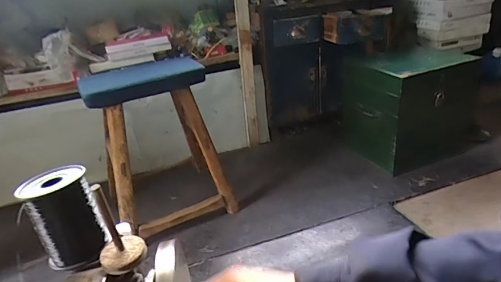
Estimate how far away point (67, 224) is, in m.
0.20
